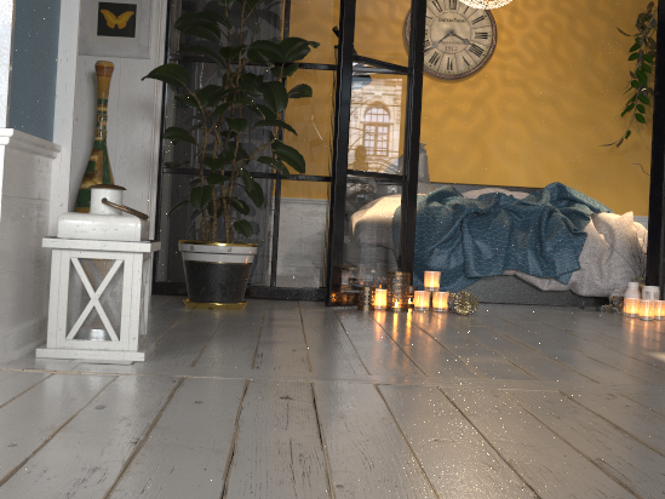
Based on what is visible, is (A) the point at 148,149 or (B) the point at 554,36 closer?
(A) the point at 148,149

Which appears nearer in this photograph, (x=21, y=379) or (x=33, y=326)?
(x=21, y=379)

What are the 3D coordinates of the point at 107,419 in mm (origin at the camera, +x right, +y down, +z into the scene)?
(-430, 325, 2090)

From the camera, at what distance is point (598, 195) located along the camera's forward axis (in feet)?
27.2

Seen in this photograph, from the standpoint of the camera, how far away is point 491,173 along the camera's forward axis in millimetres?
8255

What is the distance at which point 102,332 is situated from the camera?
9.76 feet

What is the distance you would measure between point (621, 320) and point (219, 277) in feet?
6.59

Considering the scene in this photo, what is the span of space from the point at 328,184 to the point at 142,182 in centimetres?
94

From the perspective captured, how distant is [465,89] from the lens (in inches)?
324

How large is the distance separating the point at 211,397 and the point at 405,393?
0.48m

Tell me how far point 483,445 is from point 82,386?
98cm

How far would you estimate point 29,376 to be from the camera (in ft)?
8.56

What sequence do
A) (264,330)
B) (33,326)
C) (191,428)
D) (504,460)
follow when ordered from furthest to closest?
(264,330) → (33,326) → (191,428) → (504,460)

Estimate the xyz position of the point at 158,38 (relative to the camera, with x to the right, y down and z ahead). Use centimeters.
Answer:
(-87, -106, 539)

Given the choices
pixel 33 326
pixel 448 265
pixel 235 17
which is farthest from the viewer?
pixel 448 265

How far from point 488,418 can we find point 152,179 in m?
3.46

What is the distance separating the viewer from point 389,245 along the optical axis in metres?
5.43

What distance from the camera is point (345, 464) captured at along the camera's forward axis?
1.78 m

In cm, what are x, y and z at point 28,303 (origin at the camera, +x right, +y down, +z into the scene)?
(-86, 15, 309)

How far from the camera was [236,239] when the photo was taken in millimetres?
5537

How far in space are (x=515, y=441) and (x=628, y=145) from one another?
666 cm

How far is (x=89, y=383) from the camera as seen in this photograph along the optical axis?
8.33 feet

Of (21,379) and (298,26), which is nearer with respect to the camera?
(21,379)
